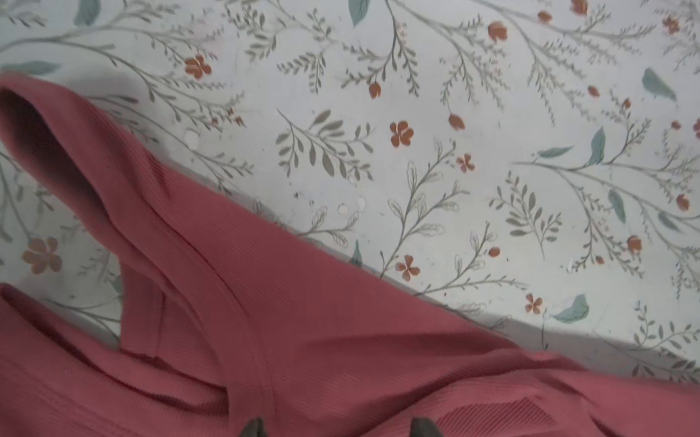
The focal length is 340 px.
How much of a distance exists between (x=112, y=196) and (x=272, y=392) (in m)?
0.117

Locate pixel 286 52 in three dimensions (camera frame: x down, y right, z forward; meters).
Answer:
(-0.095, -0.039, 0.217)

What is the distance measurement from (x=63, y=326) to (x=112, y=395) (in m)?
0.040

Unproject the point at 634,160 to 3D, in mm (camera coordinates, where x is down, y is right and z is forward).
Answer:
(-37, 201, 246)

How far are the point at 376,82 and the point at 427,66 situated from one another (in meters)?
0.038

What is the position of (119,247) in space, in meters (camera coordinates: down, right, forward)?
(0.014, -0.112, 0.161)

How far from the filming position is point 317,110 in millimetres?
212

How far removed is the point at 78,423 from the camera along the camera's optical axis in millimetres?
145

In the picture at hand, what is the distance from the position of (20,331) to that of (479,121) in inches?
10.62

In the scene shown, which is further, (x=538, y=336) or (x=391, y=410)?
(x=538, y=336)

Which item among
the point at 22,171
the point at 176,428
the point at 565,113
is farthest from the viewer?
the point at 565,113

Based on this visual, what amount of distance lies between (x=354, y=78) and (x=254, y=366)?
170 mm

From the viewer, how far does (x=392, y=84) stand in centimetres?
22.5

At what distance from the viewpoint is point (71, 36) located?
0.642 feet

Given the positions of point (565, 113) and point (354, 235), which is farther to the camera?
point (565, 113)

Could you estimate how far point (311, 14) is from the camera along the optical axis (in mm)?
226

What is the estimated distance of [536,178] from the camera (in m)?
0.229

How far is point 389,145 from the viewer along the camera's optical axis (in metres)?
0.215

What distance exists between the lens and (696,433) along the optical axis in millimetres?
183

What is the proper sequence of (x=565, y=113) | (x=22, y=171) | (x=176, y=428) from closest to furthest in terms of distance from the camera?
(x=176, y=428)
(x=22, y=171)
(x=565, y=113)

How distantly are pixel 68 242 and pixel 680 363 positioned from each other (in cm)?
37.3

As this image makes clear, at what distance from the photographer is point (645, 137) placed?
0.252 meters
